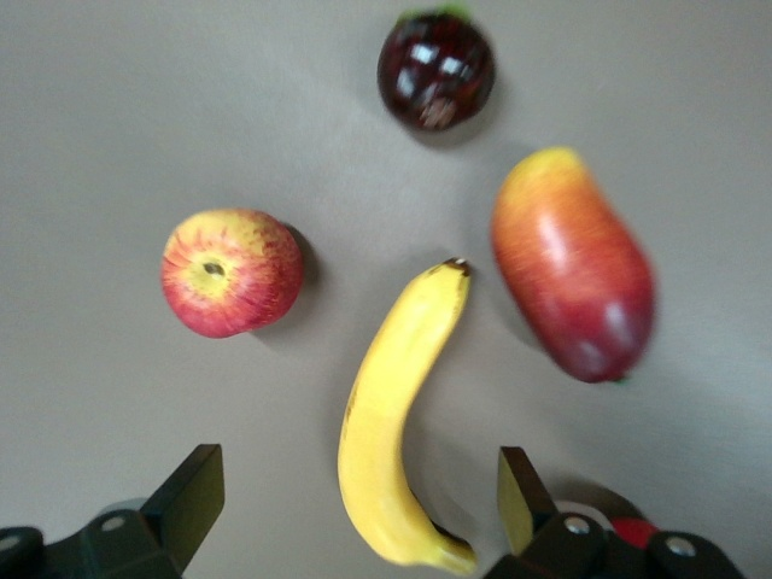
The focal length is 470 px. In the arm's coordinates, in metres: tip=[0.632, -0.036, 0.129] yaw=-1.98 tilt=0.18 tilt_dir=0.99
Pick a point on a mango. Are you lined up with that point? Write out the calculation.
Mango: pixel (577, 297)
Going straight down, the gripper lands at: (402, 396)
Error right in the picture ≈ 0.087 m
Error up in the picture ≈ 0.055 m
Picture right, in the arm's axes = (cos(yaw), sin(yaw)) = (cos(-1.98), sin(-1.98)) = (-0.398, -0.917)
Picture up, in the arm's axes = (-sin(yaw), cos(yaw)) = (0.917, -0.398)
Move = error right × picture right + error up × picture up = 0.087 × (-0.398, -0.917) + 0.055 × (0.917, -0.398) = (0.016, -0.102) m
New position = tip + move = (0.632, -0.036) + (0.016, -0.102) = (0.648, -0.138) m
Distance to move = √(0.016² + (-0.102)²) = 0.103 m
Lined up (within 0.02 m)? 0.103 ≥ 0.02, so no
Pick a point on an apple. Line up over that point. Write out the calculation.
Apple: pixel (232, 272)
Going straight down, the gripper lands at: (402, 396)
Error right in the picture ≈ -0.083 m
Error up in the picture ≈ 0.071 m
Picture right, in the arm's axes = (cos(yaw), sin(yaw)) = (cos(-1.98), sin(-1.98)) = (-0.398, -0.917)
Picture up, in the arm's axes = (-sin(yaw), cos(yaw)) = (0.917, -0.398)
Move = error right × picture right + error up × picture up = -0.083 × (-0.398, -0.917) + 0.071 × (0.917, -0.398) = (0.098, 0.048) m
New position = tip + move = (0.632, -0.036) + (0.098, 0.048) = (0.730, 0.012) m
Distance to move = √(0.098² + 0.048²) = 0.109 m
Lined up to begin with (within 0.02 m)? 0.109 ≥ 0.02, so no
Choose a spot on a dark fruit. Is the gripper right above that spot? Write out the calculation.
Dark fruit: pixel (434, 66)
Going straight down, the gripper lands at: (402, 396)
Error right in the picture ≈ 0.022 m
Error up in the picture ≈ 0.168 m
Picture right, in the arm's axes = (cos(yaw), sin(yaw)) = (cos(-1.98), sin(-1.98)) = (-0.398, -0.917)
Picture up, in the arm's axes = (-sin(yaw), cos(yaw)) = (0.917, -0.398)
Move = error right × picture right + error up × picture up = 0.022 × (-0.398, -0.917) + 0.168 × (0.917, -0.398) = (0.145, -0.087) m
New position = tip + move = (0.632, -0.036) + (0.145, -0.087) = (0.777, -0.123) m
Distance to move = √(0.145² + (-0.087)²) = 0.169 m
Lined up (within 0.02 m)? 0.169 ≥ 0.02, so no
